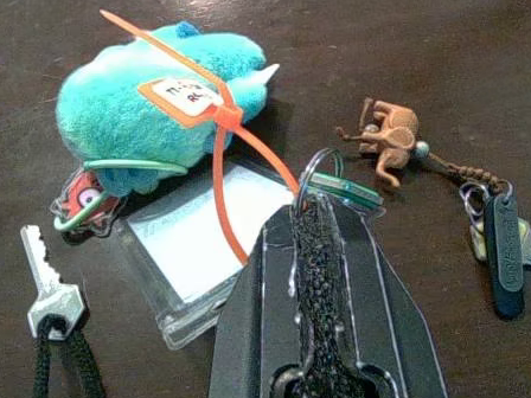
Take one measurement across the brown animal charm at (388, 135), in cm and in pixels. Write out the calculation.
Actual size: about 2.6 cm
Endpoints: (370, 154), (412, 111)
Size in pixels = sqrt((412 - 370)^2 + (154 - 111)^2) = 60 px
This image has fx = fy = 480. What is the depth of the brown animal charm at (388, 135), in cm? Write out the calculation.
Depth = focal length * actual size / size in pixels = 480 * 2.6 / 60 = 20.8 cm
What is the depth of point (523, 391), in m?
0.161
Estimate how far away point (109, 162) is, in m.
0.185
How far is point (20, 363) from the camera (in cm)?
17.9
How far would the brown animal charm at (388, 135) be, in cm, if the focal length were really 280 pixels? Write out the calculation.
Depth = focal length * actual size / size in pixels = 280 * 2.6 / 60 = 12.1 cm
